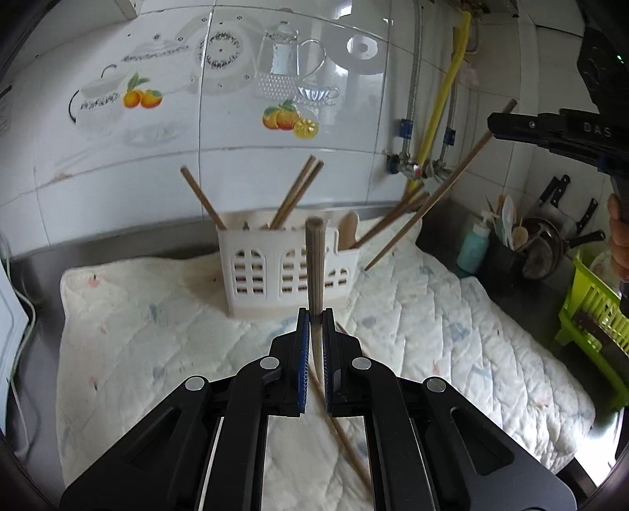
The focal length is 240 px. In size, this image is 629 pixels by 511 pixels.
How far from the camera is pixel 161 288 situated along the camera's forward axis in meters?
0.34

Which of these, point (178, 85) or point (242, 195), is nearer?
point (178, 85)

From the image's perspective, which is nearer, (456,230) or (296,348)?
(296,348)

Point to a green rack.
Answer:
(594, 310)

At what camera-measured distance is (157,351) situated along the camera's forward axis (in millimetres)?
252

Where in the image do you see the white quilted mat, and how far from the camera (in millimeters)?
(452, 333), 336 millimeters

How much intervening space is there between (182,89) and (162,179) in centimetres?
14.3

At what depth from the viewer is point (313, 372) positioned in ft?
0.90

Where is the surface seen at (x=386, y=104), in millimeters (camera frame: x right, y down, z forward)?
(139, -299, 405)

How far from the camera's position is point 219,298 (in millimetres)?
360

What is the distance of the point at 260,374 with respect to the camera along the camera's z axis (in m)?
0.07

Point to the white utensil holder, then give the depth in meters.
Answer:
(289, 271), 0.311 meters

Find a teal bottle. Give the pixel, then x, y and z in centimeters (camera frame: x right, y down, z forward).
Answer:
(473, 248), at (38.0, -1.5, 50.4)

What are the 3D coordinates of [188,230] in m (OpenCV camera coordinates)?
(-0.205, -0.038, 0.348)

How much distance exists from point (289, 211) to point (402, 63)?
0.41 m

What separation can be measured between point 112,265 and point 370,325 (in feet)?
1.40

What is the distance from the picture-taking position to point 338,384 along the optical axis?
0.07 m

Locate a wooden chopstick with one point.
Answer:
(314, 267)

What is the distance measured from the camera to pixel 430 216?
1.942 feet

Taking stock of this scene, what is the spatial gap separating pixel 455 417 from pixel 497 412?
302mm

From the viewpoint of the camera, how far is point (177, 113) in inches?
10.45

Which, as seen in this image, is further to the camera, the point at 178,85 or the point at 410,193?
the point at 410,193
